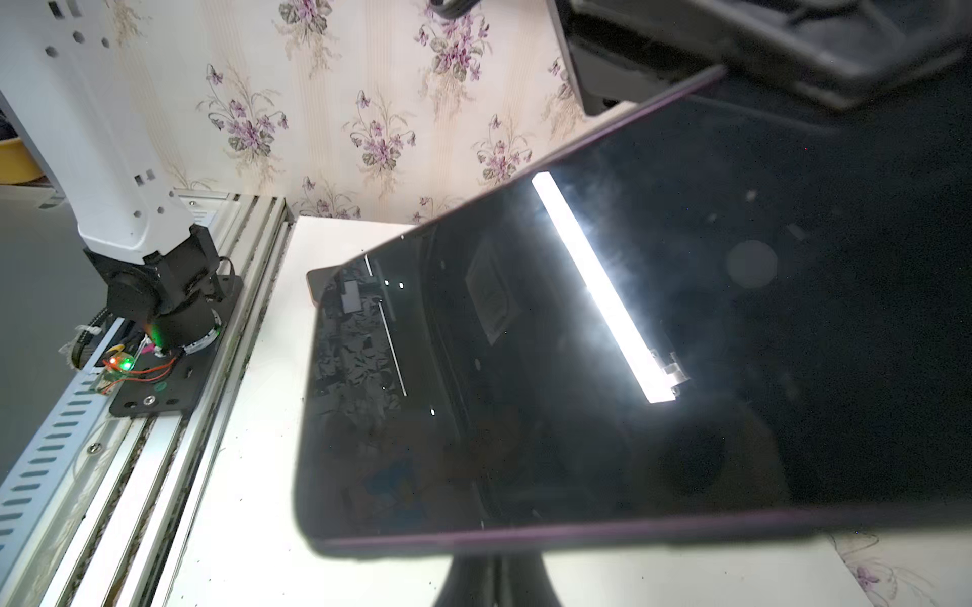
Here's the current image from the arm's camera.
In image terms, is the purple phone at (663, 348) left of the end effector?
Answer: no
